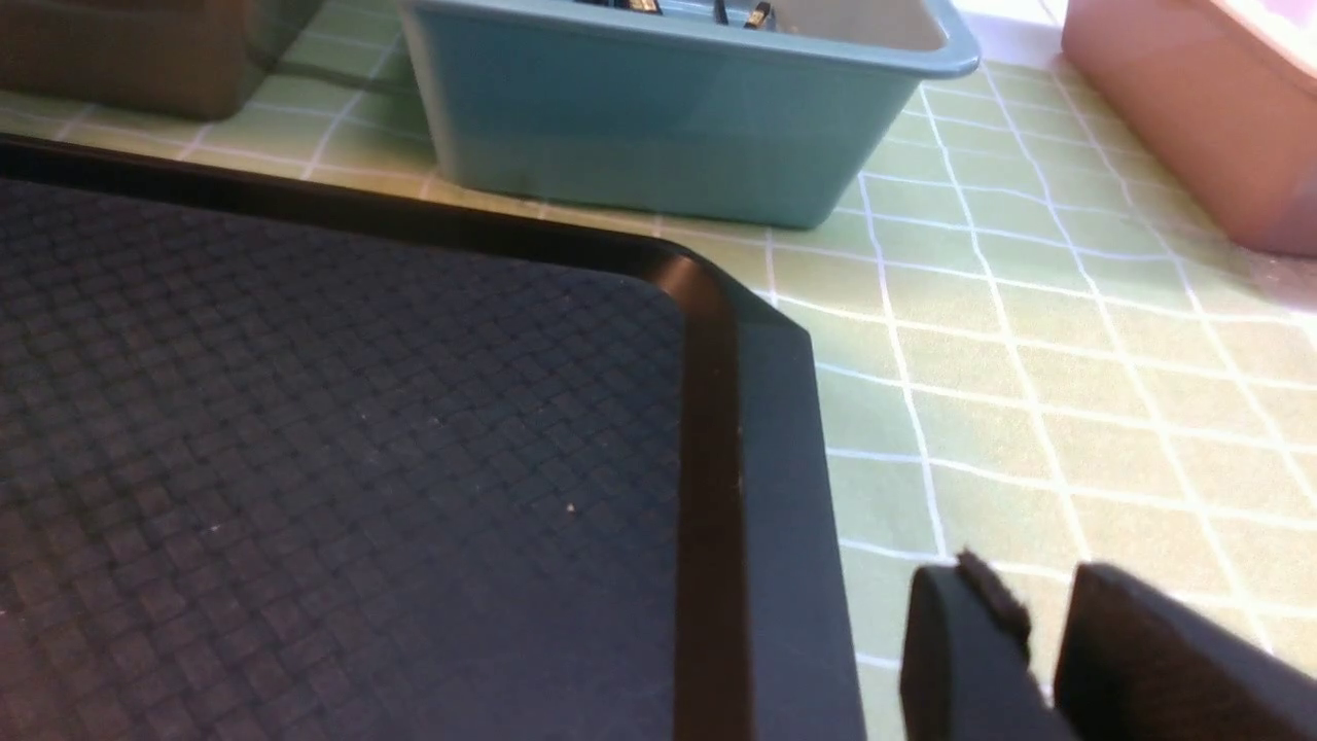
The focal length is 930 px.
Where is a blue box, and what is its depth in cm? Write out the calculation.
Position in the image: (670, 125)
Edge pixels: (427, 114), (898, 114)
Apparent span = 898 − 427 = 471 px
Physical span ≈ 17.9 cm
Depth = focal length × physical span ÷ apparent span = 930 × 17.9 ÷ 471 = 35.3 cm
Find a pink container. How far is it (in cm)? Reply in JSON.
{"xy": [1184, 114], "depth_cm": 48.1}
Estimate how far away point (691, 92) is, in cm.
33.7
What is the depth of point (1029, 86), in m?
0.556
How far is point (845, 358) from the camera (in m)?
0.340
